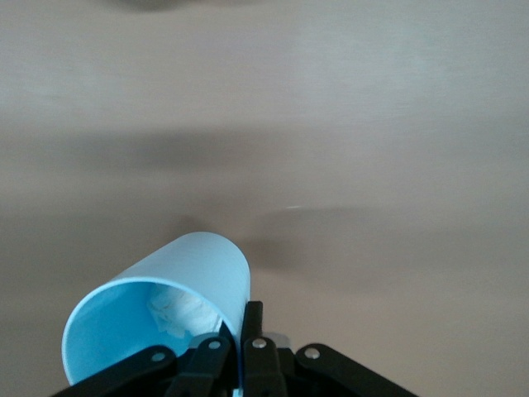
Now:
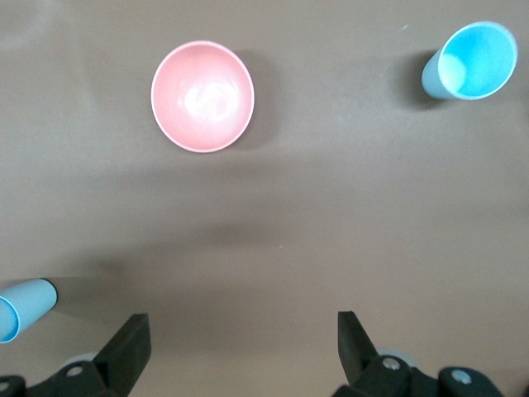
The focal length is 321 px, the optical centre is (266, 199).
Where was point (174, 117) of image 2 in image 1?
out of view
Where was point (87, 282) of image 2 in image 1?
out of view
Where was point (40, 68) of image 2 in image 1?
out of view
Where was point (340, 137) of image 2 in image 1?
out of view
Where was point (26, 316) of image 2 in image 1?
out of view
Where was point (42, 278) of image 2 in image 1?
out of view
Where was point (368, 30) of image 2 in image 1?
out of view
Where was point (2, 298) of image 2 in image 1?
out of view
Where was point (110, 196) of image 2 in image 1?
out of view
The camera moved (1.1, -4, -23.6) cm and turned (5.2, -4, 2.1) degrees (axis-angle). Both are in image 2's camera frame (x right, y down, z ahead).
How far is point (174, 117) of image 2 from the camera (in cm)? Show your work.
In image 1: out of view, so can't triangulate
Depth: about 43.5 cm
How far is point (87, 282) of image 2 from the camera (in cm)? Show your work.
In image 1: out of view, so can't triangulate
Depth: about 53.6 cm
